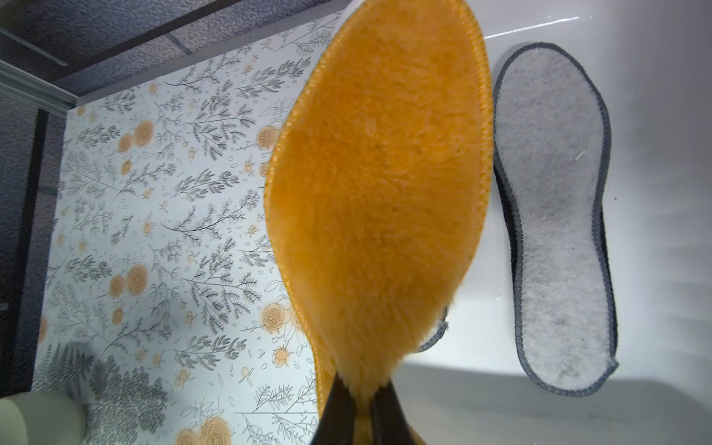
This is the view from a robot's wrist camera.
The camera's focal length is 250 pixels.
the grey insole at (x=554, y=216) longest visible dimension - 26 centimetres
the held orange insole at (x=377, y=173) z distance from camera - 8 centimetres
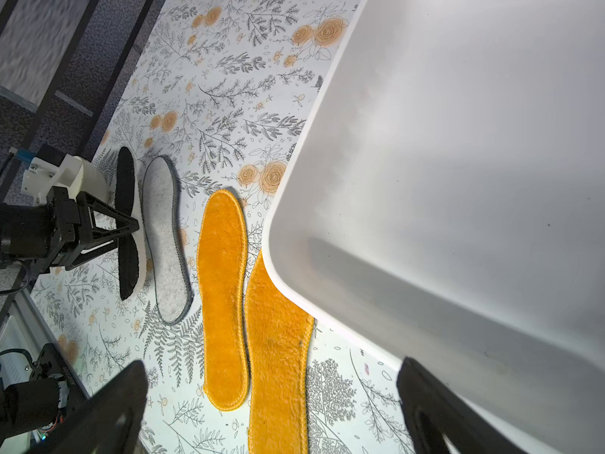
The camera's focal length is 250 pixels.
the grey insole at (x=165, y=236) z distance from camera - 37 centimetres
